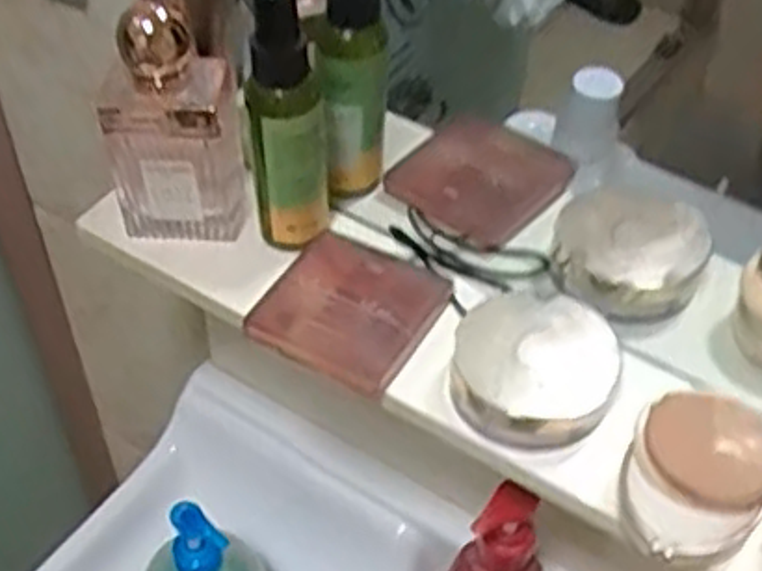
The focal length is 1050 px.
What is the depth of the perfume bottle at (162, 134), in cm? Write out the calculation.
Edge pixels: (149, 0), (181, 240)
Real size ≈ 12.4 cm
Apparent size = √((181 - 149)² + (240 - 0)²) = 242 px
Distance = focal length · real size / apparent size = 1050 · 12.4 / 242 = 53.8 cm
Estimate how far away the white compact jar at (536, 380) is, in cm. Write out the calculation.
Edge pixels: (449, 370), (621, 370)
Real size ≈ 8.1 cm
Apparent size = 621 - 449 = 172 px
Distance = focal length · real size / apparent size = 1050 · 8.1 / 172 = 49.4 cm
